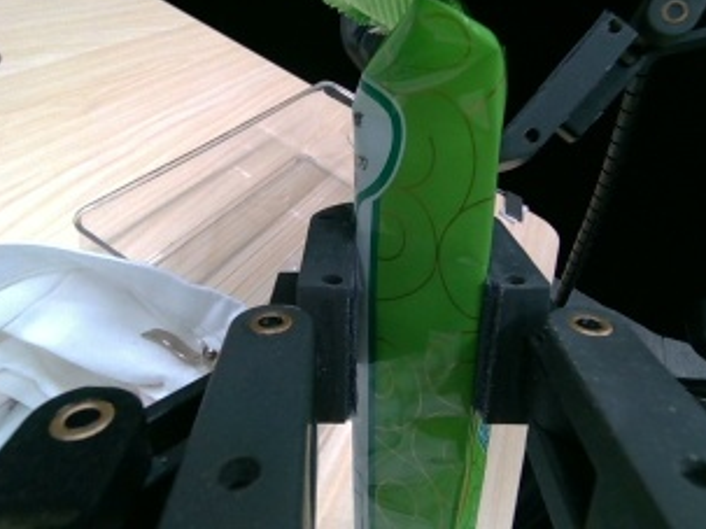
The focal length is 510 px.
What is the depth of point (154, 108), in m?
0.440
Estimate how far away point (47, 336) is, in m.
0.202
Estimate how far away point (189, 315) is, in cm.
20.7
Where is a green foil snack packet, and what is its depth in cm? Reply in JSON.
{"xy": [427, 108], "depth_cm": 7.8}
